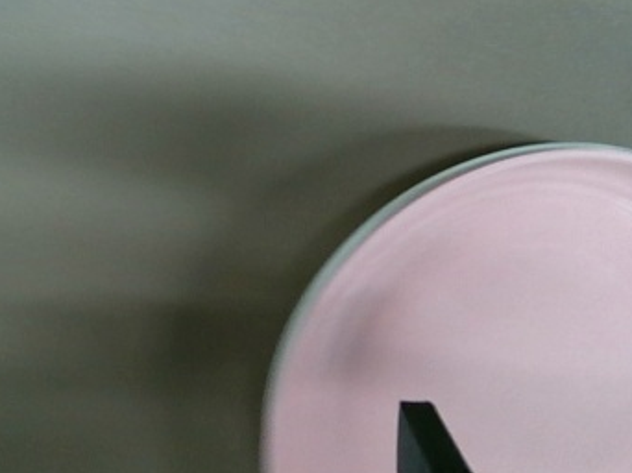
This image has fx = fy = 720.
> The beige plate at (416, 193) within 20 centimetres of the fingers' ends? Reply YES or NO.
YES.
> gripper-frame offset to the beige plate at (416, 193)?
7.1 centimetres right, 4.0 centimetres up, 8.3 centimetres forward.
